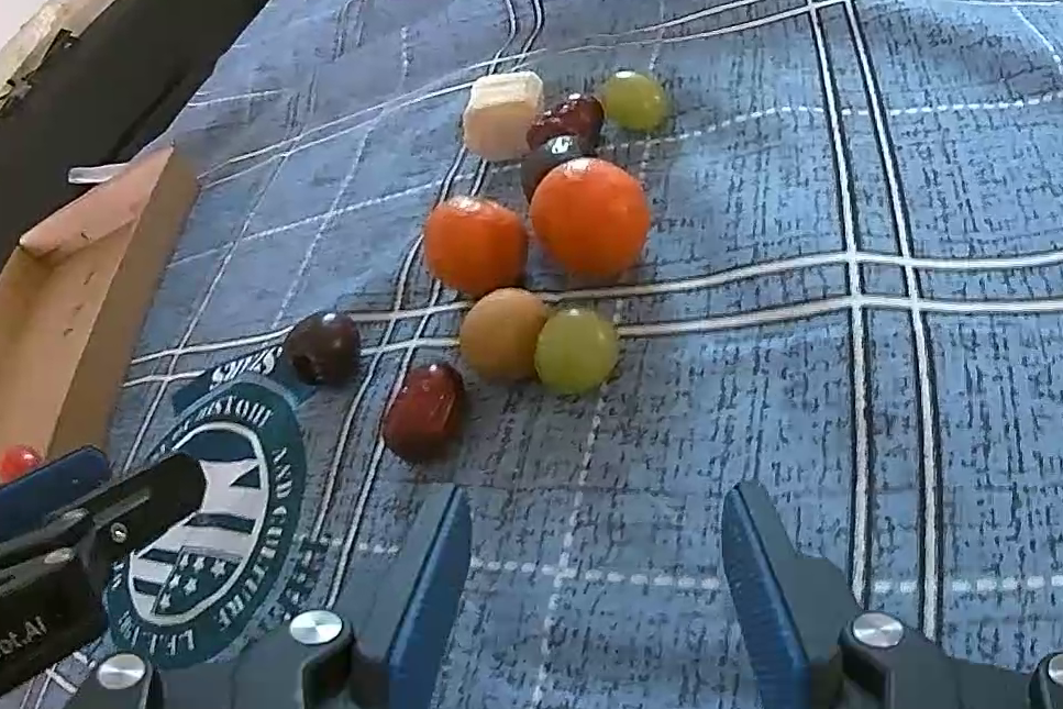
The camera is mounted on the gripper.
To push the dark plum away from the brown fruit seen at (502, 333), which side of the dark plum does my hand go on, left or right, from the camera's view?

right

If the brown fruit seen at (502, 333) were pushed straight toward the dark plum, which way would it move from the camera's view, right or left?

left

